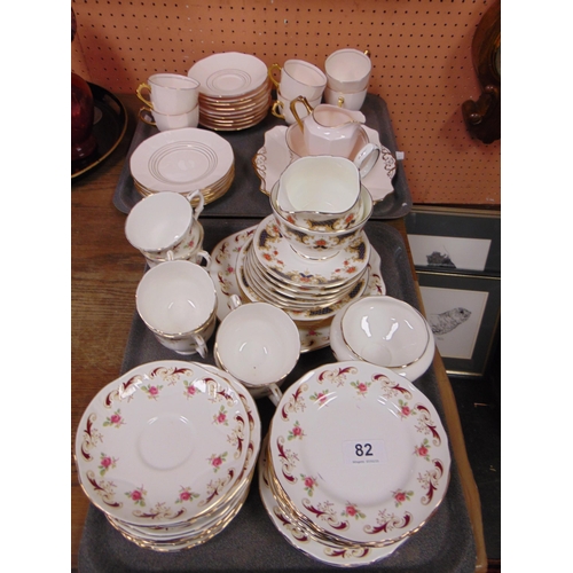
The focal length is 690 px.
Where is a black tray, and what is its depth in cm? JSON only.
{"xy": [249, 179], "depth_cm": 90.2}
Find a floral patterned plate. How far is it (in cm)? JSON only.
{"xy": [359, 453], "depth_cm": 63.4}
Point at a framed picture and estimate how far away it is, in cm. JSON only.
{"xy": [462, 318], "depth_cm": 127.0}
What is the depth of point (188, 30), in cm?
96.1
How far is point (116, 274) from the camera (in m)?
0.81
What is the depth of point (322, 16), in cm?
93.9
